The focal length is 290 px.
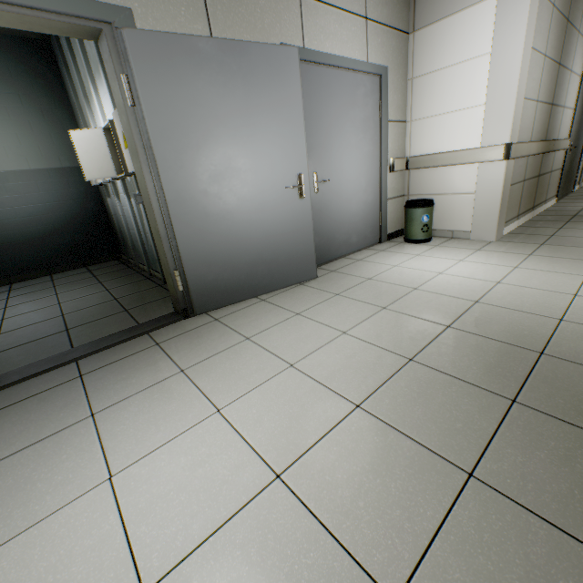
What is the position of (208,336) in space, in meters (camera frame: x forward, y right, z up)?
(2.25, -0.64, -0.35)

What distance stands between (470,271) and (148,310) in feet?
10.6

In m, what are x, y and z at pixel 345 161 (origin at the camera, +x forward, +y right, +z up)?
(3.49, 0.65, 1.55)

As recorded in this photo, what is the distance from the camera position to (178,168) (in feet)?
7.18

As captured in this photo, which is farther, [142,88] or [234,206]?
[234,206]

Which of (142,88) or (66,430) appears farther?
(142,88)

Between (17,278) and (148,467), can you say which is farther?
(17,278)

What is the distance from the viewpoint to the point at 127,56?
1918 millimetres

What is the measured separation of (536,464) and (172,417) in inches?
61.6

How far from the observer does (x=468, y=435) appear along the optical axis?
1.21 metres

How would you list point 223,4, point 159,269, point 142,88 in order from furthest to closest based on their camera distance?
1. point 159,269
2. point 223,4
3. point 142,88

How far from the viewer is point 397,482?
1.06m

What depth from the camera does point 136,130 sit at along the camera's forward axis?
6.77 ft

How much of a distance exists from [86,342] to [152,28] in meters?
2.38

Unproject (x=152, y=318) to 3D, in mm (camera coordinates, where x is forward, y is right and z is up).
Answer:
(2697, -1285, -249)

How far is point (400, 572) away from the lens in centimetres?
83

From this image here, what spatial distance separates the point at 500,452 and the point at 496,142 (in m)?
3.69

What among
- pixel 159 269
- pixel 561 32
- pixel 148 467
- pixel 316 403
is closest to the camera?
pixel 148 467

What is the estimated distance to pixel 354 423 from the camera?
1.33m

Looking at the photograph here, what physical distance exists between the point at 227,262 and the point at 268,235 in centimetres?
46

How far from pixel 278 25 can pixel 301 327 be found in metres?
2.68

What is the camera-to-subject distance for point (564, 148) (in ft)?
17.0

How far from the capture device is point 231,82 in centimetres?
222
